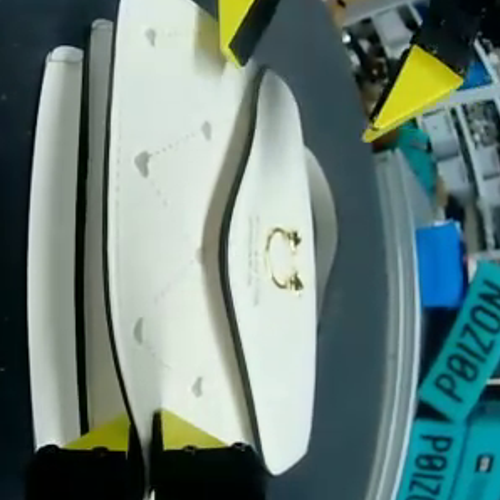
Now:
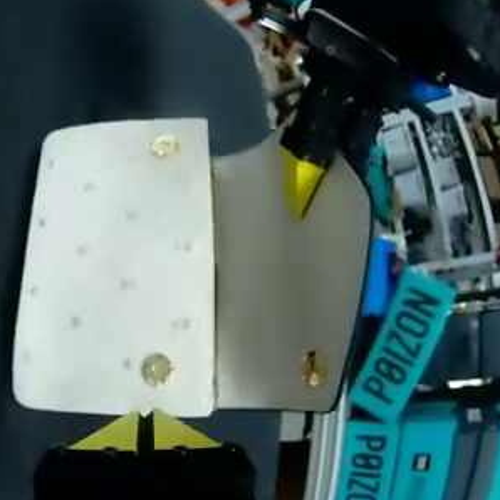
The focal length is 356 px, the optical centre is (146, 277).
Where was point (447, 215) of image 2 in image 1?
[489, 205]
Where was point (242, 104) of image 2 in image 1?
[338, 69]
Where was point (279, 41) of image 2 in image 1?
hidden
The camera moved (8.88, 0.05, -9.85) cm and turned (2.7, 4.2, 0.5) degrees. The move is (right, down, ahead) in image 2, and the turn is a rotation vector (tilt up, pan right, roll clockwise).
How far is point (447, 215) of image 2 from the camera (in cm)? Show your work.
In image 1: (489, 205)
Lens distortion: too large to triangulate
Depth by eye ≈ 175.0 cm
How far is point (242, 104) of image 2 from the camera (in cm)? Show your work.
In image 1: (338, 69)
Lens distortion: too large to triangulate
Depth by eye ≈ 53.9 cm
